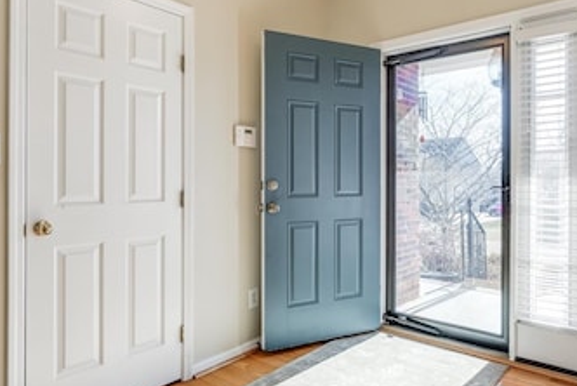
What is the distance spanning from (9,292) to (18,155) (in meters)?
0.57

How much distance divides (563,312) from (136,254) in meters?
2.40

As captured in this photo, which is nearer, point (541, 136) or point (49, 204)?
point (49, 204)

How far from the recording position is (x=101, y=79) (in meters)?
2.13

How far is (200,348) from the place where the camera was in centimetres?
264

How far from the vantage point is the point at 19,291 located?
1.90 meters

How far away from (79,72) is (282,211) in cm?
143

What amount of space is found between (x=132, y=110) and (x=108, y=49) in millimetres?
307

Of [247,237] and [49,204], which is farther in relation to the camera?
[247,237]

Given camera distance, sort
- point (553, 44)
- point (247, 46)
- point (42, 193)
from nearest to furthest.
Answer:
point (42, 193)
point (553, 44)
point (247, 46)

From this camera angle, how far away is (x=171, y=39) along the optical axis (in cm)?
242

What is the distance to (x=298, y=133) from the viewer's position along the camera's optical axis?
2.93m

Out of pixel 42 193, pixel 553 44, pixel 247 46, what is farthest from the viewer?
pixel 247 46

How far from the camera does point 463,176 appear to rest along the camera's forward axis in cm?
306

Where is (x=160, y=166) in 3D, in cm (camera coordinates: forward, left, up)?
(240, 69, 15)

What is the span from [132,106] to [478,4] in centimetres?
221

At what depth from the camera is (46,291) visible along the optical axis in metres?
1.98

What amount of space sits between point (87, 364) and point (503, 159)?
8.65ft

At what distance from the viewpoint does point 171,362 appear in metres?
2.47

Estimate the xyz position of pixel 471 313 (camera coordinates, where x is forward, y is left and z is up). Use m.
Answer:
(3.08, -1.32, -0.86)

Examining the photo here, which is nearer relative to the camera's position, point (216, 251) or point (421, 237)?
point (216, 251)

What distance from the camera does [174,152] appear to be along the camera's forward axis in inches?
96.9

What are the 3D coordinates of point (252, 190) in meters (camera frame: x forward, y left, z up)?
(2.94, 0.23, 0.02)
